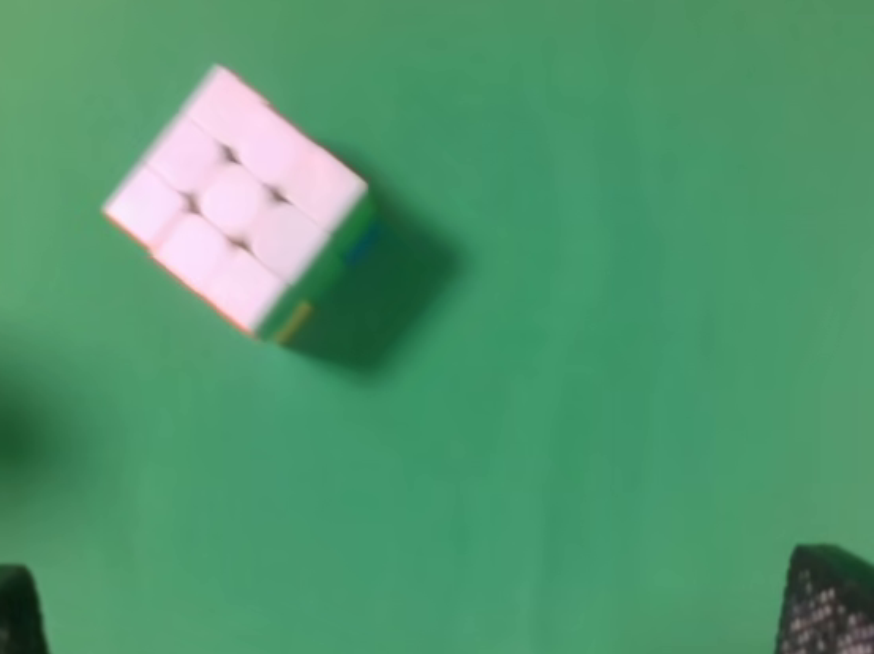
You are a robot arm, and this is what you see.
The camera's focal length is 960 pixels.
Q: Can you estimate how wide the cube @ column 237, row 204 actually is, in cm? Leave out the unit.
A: 7.4
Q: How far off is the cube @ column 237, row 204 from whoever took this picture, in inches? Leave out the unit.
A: 11.3
